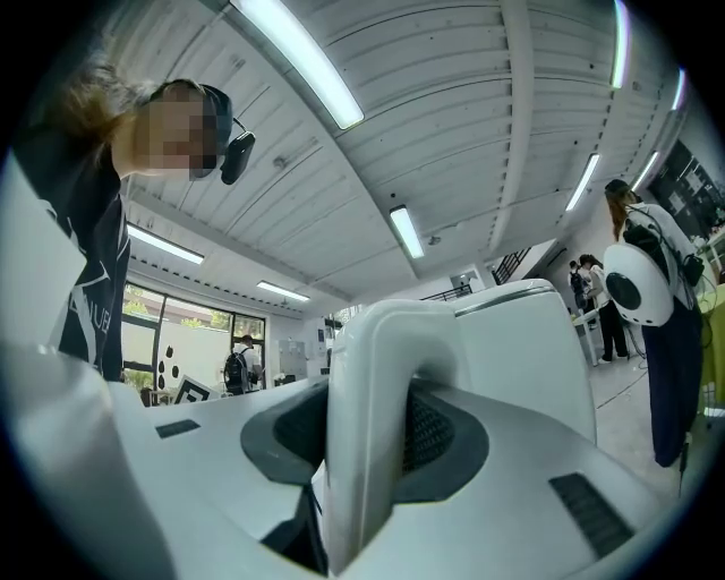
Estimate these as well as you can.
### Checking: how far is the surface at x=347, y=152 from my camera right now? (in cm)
~141.3 centimeters

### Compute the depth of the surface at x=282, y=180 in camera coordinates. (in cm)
~153.7 centimeters

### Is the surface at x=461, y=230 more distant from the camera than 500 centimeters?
No

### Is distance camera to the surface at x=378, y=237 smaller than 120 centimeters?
No

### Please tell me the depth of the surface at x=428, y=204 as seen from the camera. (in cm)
~216.3 centimeters

